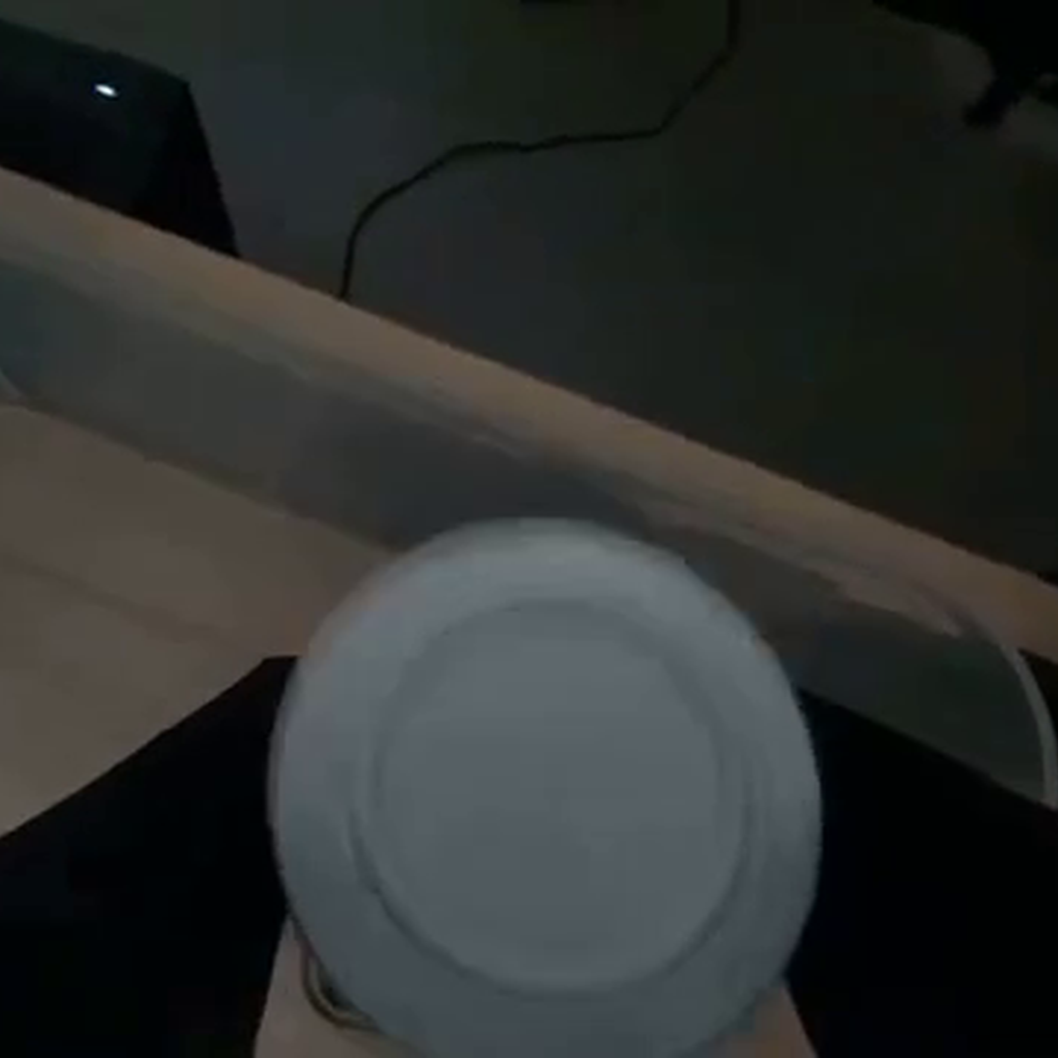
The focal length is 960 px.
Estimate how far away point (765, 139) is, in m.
1.20
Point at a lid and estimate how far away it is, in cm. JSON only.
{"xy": [548, 774], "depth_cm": 7.4}
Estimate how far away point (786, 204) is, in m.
1.19
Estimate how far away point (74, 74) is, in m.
0.60
